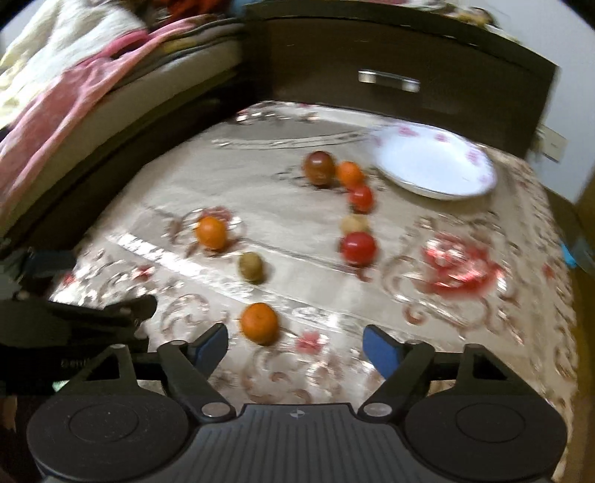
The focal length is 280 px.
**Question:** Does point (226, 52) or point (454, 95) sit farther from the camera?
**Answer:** point (226, 52)

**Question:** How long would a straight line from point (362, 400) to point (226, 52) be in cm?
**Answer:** approx. 56.4 cm

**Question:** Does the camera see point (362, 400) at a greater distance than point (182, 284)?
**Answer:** no

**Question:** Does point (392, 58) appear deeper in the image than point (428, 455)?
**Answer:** yes

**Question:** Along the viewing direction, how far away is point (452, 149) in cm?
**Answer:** approx. 34.3 cm

